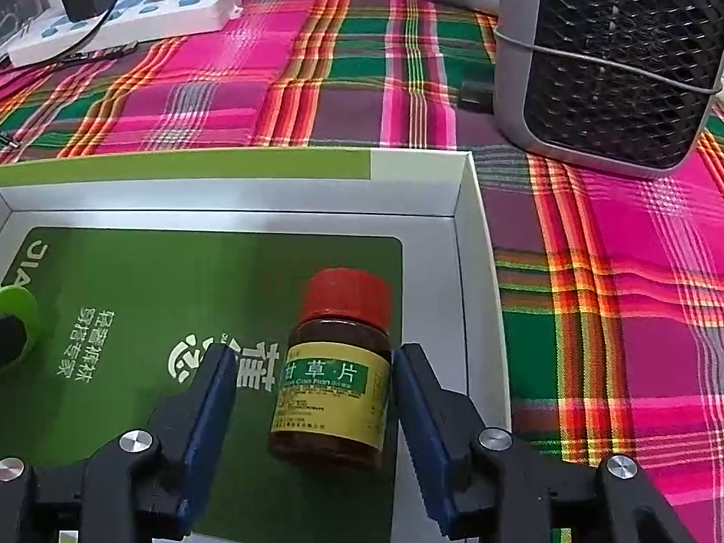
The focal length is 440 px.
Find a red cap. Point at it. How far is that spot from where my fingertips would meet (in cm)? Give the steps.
Where the fingertips would meet: at (313, 367), depth ≈ 12.9 cm
Red cap: at (335, 293), depth ≈ 12.4 cm
Forward = object depth - fingertip depth = 12.4 - 12.9 = -0.5 cm
Right of the fingertips ≈ 0.6 cm
Down from the fingertips ≈ -2.3 cm
Distance = sqrt(forward^2 + right^2 + down^2) = sqrt((-0.5)^2 + 0.6^2 + (-2.3)^2) = 2.4 cm
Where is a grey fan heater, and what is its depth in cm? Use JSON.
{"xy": [618, 5], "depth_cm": 12.4}
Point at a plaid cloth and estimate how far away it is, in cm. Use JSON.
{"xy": [669, 313], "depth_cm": 13.6}
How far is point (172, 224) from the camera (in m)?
0.19
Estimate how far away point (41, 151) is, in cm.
24.6
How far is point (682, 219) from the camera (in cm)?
16.7
